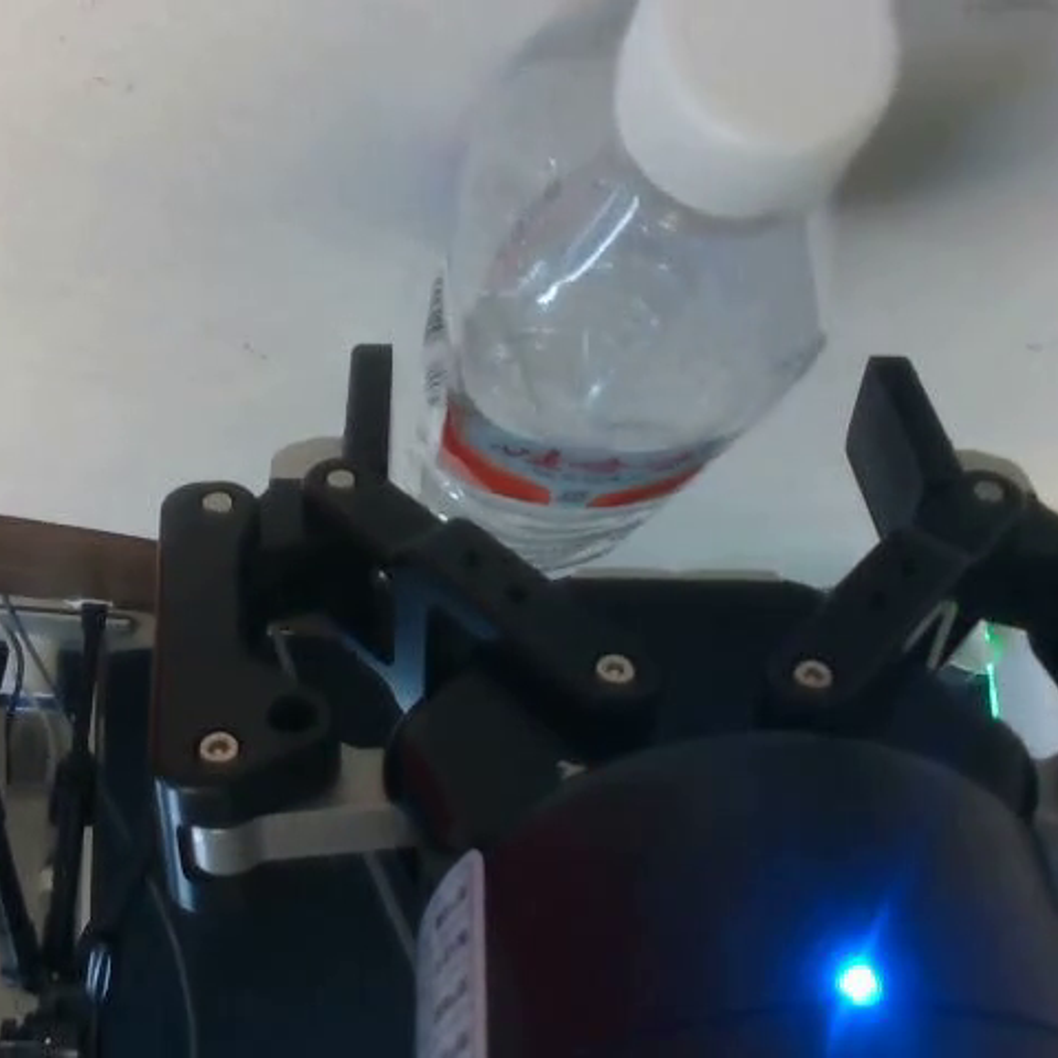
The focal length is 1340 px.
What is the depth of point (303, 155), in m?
0.258
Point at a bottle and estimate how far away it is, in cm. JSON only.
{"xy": [624, 314], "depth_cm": 19.5}
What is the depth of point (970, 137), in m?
0.240
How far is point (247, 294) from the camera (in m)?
0.332
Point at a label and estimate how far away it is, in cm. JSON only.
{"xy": [505, 463], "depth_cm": 23.8}
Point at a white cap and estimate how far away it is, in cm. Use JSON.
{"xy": [752, 100], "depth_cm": 15.2}
